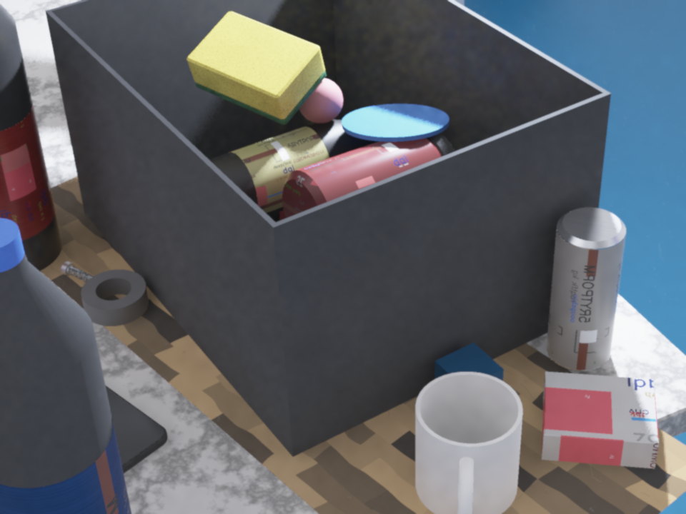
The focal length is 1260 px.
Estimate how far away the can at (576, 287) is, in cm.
99.3
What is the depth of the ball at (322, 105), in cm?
108.8
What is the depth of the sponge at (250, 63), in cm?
110.5
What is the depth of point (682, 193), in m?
2.614
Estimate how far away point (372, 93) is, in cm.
127.9
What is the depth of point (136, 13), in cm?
116.2
